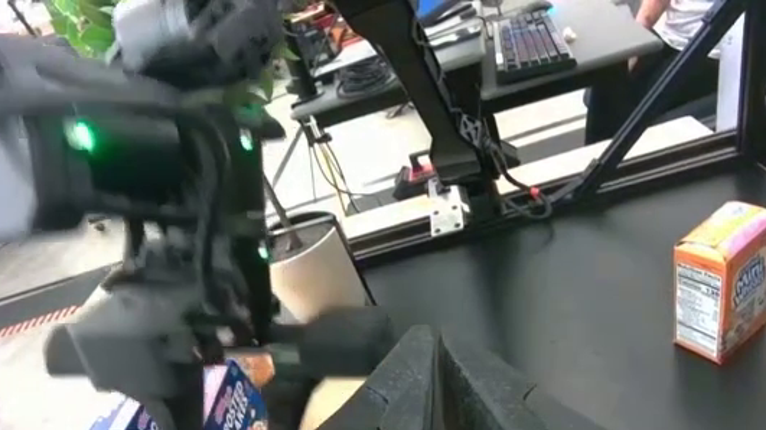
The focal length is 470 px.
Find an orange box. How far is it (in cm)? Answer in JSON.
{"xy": [726, 254], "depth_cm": 34.7}
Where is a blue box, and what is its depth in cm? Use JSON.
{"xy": [232, 410], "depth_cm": 37.1}
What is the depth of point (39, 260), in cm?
414.2
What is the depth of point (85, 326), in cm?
21.5
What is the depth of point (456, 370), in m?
0.08
